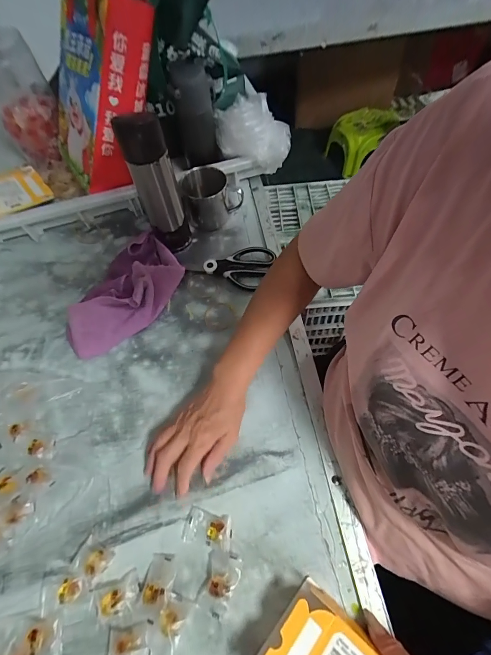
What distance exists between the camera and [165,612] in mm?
341

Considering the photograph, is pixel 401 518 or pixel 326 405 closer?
pixel 401 518

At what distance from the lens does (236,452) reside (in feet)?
1.397

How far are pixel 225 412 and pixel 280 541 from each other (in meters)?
0.159

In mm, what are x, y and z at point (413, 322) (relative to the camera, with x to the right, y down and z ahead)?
(137, -4, 265)

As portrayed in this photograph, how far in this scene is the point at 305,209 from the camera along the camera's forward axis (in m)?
0.964

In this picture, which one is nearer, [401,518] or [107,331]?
[401,518]

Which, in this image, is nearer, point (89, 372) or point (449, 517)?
point (449, 517)

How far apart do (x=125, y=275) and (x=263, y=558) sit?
45.2 cm

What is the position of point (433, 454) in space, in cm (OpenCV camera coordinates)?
(15.0, 10.1, 25.9)

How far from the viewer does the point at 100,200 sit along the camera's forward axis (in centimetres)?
59.8

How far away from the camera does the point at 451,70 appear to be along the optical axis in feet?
6.336

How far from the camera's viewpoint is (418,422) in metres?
0.267

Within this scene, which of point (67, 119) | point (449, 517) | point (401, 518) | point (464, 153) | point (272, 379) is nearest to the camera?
point (464, 153)

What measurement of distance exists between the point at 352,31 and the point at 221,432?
126.1cm

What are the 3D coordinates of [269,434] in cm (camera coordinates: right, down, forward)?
(3.2, 14.4, 43.7)

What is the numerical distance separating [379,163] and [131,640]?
51.6cm

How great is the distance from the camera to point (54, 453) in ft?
1.422

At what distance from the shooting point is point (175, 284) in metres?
0.561

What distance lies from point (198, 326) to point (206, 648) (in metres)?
0.382

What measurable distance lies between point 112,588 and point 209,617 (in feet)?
0.361

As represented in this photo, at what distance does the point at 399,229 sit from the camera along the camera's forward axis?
260 mm

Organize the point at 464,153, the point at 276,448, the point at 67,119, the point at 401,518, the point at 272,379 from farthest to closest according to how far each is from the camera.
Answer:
the point at 67,119 → the point at 272,379 → the point at 276,448 → the point at 401,518 → the point at 464,153
